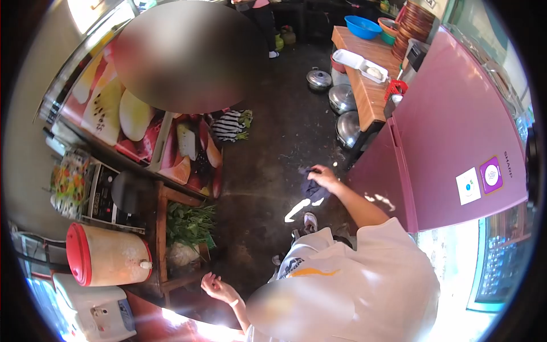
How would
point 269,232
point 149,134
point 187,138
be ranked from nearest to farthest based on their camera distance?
1. point 149,134
2. point 187,138
3. point 269,232

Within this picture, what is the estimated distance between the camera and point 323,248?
16.54 inches

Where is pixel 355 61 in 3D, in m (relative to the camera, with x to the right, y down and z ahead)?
(0.530, -0.667, 0.877)

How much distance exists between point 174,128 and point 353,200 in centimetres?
89.8

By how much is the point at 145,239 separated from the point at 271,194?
3.478ft

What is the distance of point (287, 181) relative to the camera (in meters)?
1.52

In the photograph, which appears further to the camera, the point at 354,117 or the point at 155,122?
the point at 354,117

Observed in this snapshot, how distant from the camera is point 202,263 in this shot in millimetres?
1118

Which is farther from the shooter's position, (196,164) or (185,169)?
(196,164)

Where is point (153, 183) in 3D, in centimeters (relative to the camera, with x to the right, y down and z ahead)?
(-56.8, 8.0, 70.1)

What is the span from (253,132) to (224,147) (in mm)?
317

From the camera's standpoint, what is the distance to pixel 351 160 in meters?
1.31

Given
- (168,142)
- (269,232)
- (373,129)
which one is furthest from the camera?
(269,232)

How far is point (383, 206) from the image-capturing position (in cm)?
143.3

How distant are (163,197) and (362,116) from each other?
1.18 meters

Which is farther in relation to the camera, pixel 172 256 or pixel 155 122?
pixel 172 256

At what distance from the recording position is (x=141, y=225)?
606mm

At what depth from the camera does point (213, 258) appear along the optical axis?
45.61 inches

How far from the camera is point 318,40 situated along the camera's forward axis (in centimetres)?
209.2

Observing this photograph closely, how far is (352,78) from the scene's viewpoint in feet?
3.27

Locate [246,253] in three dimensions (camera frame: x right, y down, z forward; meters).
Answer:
(-0.201, 0.680, 1.242)

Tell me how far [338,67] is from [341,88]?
9.05 inches

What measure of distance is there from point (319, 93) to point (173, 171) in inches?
67.25
